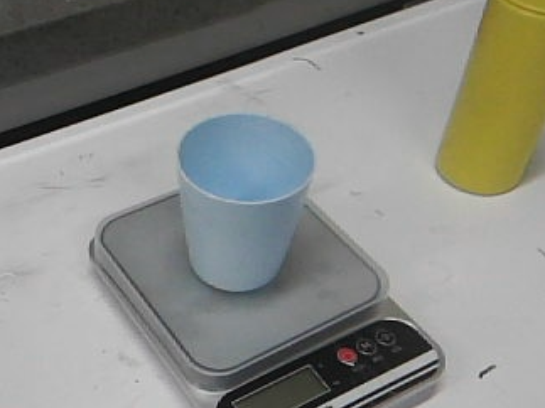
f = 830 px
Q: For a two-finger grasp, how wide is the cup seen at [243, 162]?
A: approx. 6.5 cm
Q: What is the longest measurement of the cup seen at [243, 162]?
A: approx. 10.1 cm
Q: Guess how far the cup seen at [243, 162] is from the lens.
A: approx. 48.3 cm
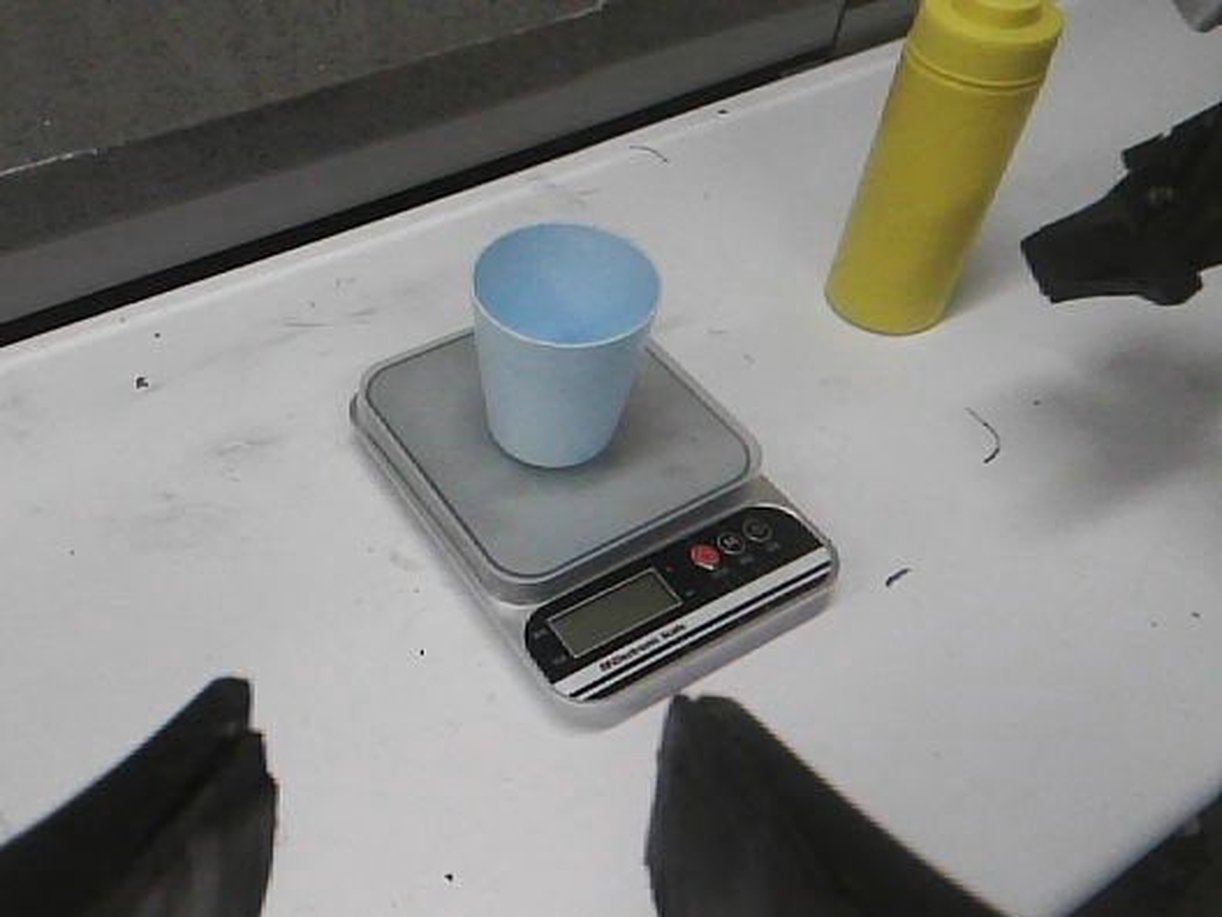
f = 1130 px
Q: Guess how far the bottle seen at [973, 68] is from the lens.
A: approx. 49.3 cm
